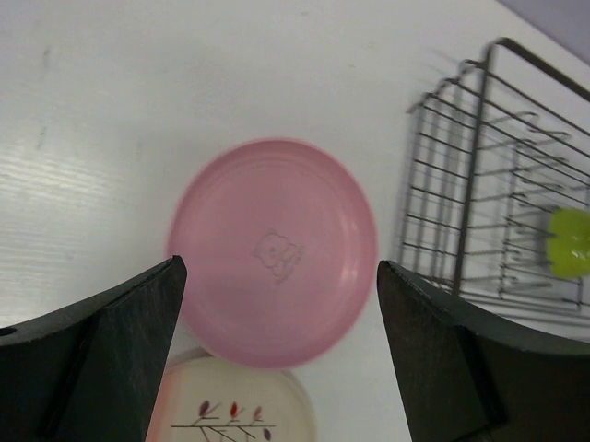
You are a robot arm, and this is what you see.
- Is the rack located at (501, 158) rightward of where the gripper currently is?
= Yes.
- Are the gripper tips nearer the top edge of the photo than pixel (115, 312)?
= Yes.
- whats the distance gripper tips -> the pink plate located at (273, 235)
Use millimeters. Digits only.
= 184
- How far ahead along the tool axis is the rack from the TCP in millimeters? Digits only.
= 295
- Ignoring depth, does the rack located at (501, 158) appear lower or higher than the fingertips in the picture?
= Higher.
